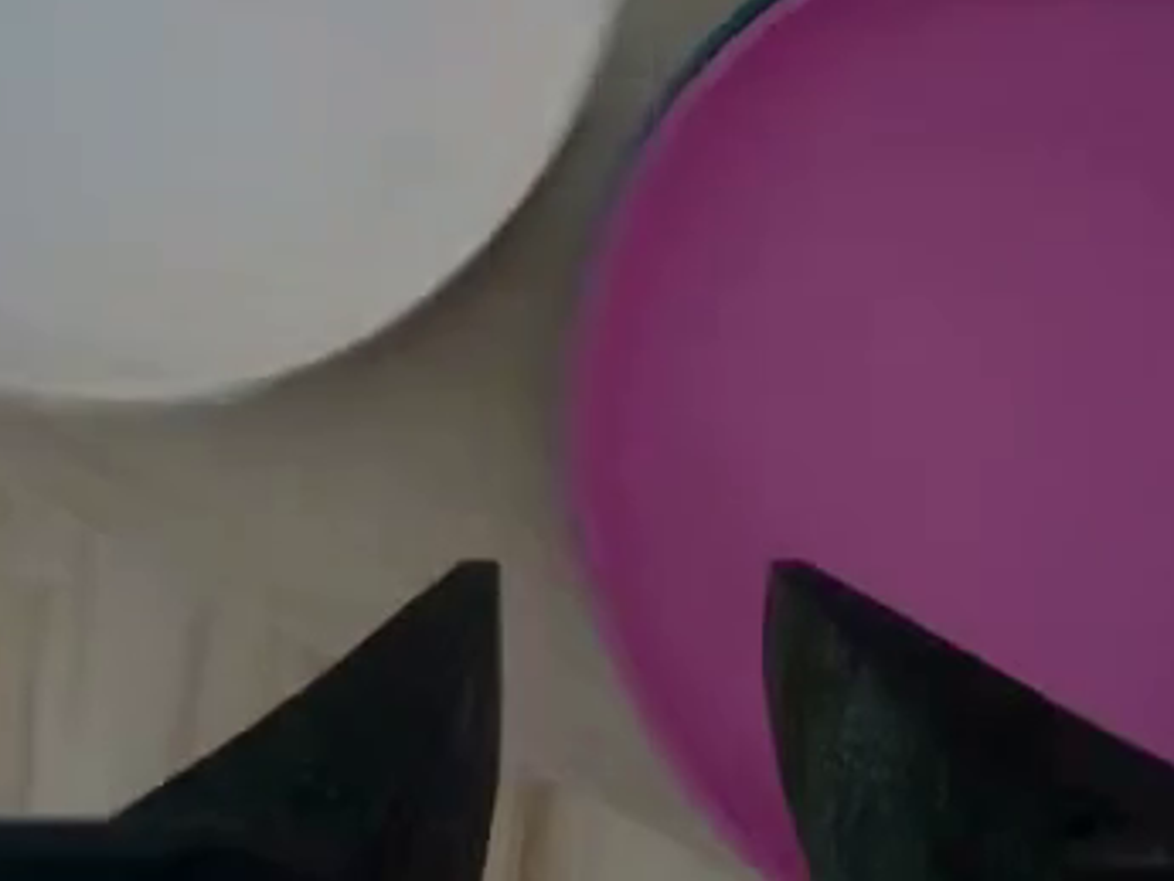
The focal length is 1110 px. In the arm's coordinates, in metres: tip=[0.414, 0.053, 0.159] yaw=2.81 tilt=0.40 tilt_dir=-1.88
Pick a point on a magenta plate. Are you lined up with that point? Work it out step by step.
Magenta plate: pixel (1094, 304)
Going straight down, the gripper lands at: (614, 561)
Error right in the image: about 0.094 m
Error up in the image: about 0.048 m
Image right, in the arm's axes = (cos(yaw), sin(yaw)) = (cos(2.81), sin(2.81)) = (-0.946, 0.326)
Image up, in the arm's axes = (-sin(yaw), cos(yaw)) = (-0.326, -0.946)
Move = error right * image right + error up * image up = 0.094 * (-0.946, 0.326) + 0.048 * (-0.326, -0.946) = (-0.105, -0.015) m
New position = tip + move = (0.414, 0.053) + (-0.105, -0.015) = (0.309, 0.038) m
Distance to move = sqrt((-0.105)^2 + (-0.015)^2) = 0.106 m
Lined up (within 0.02 m)? 0.106 >= 0.02, so no
